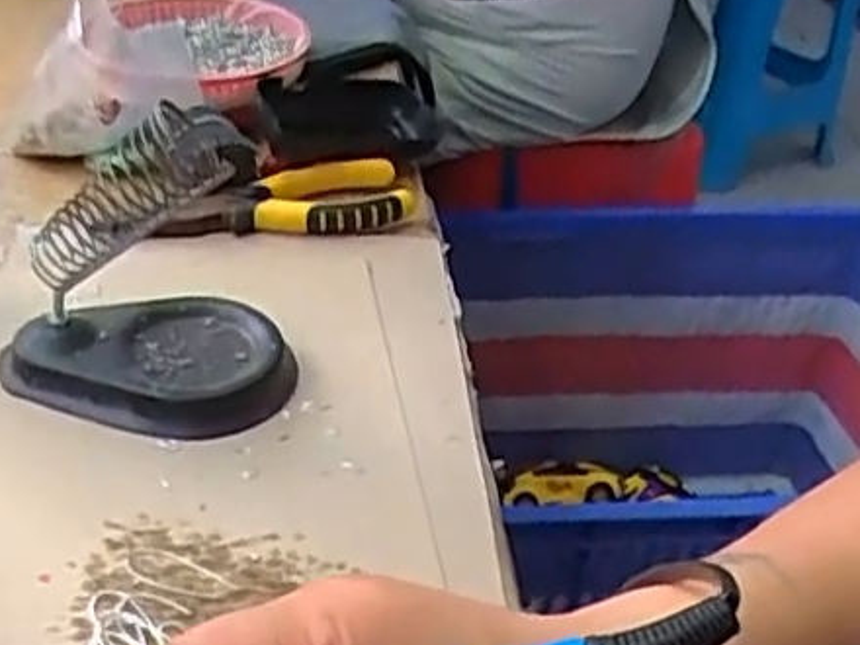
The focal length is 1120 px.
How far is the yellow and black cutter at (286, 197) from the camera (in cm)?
56.1
